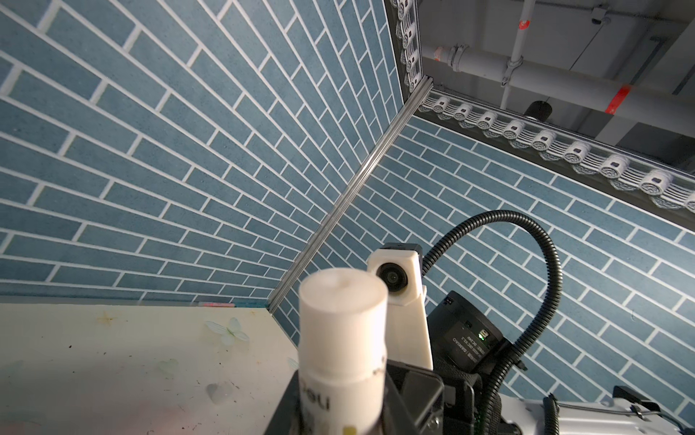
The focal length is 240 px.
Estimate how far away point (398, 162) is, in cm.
83.4
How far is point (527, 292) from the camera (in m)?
0.613
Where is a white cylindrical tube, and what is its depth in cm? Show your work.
Location: (353, 382)
Edges: (298, 350), (386, 352)
Size in pixels = √((386 − 298)² + (352 − 350)²) = 88 px
Real size ≈ 2.1 cm
Depth = focal length × real size ÷ size in pixels = 240 × 2.1 ÷ 88 = 5.7 cm
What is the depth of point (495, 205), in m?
0.685
